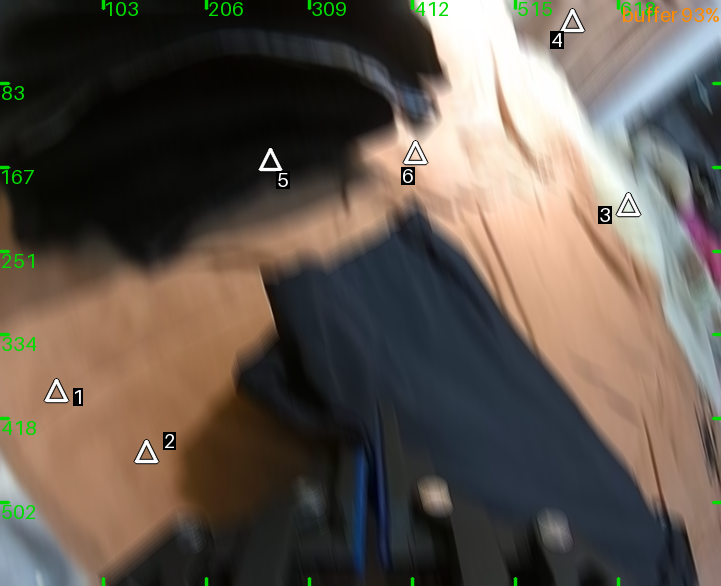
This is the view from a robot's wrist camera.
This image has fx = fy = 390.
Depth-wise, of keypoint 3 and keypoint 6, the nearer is keypoint 6.
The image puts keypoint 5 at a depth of 21 cm.
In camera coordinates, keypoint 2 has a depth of 13 cm.
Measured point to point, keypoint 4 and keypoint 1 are 174 cm apart.
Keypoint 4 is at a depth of 106 cm.
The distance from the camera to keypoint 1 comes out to 12 cm.
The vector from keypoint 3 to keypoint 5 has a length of 95 cm.
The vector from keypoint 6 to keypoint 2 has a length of 37 cm.
